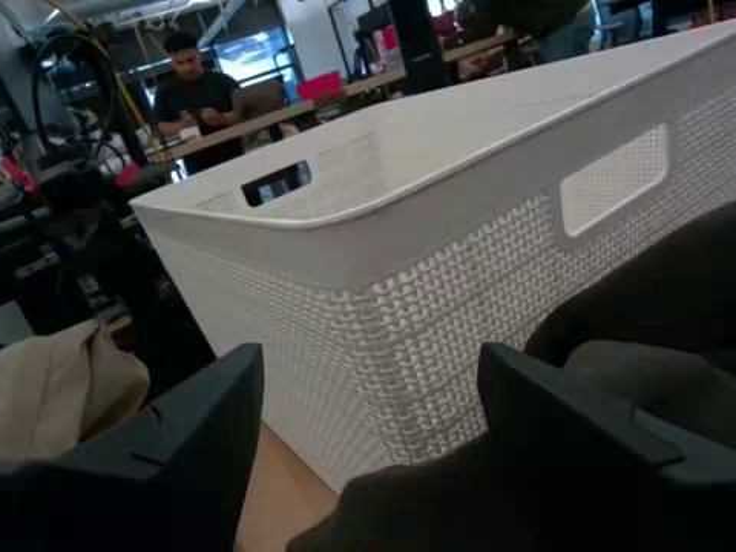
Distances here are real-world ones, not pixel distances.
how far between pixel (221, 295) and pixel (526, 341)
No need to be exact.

17 centimetres.

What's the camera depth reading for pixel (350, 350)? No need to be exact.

18 centimetres.

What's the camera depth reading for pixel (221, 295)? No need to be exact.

28 centimetres.

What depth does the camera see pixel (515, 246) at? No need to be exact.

20 centimetres.

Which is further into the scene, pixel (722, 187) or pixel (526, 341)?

Pixel (722, 187).

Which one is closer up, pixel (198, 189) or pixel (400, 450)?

Pixel (400, 450).

